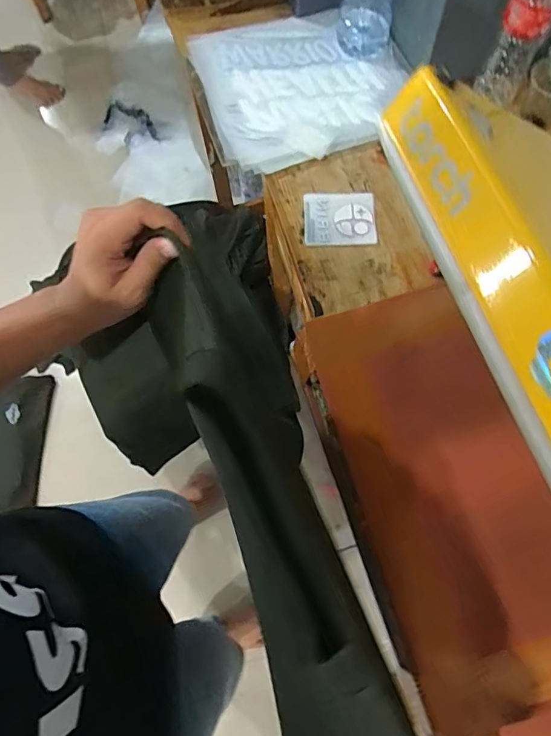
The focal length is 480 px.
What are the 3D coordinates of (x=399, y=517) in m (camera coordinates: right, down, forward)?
(0.115, 0.138, 0.441)

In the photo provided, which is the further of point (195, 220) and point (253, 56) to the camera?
point (195, 220)

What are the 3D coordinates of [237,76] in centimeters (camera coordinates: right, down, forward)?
(-6.1, -47.3, 77.7)

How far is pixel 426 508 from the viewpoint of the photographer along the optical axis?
17.19 inches

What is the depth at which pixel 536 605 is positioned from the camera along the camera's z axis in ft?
1.333

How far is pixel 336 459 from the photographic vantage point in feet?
1.541

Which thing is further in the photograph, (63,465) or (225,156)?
(63,465)

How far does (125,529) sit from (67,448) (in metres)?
1.021

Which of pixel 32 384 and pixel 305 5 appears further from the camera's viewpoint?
pixel 32 384

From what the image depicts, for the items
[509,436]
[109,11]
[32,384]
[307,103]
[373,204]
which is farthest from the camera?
[109,11]

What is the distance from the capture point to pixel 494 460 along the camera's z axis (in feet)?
1.392

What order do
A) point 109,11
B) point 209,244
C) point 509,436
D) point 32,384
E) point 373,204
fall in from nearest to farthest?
1. point 509,436
2. point 373,204
3. point 209,244
4. point 32,384
5. point 109,11

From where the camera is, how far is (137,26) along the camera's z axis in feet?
6.721

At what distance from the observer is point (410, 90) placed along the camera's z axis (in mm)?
252

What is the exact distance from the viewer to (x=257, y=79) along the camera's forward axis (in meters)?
0.775

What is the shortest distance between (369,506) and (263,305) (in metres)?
0.722

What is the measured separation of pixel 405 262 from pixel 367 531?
37.8cm

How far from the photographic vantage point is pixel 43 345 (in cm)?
36.9

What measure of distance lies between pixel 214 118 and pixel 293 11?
25.9 centimetres

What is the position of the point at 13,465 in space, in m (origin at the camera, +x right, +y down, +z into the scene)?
(-0.774, 0.287, 1.412)

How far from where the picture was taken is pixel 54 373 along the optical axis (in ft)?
4.838

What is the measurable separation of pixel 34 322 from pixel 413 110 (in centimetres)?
29.0

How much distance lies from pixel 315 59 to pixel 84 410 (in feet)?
3.751
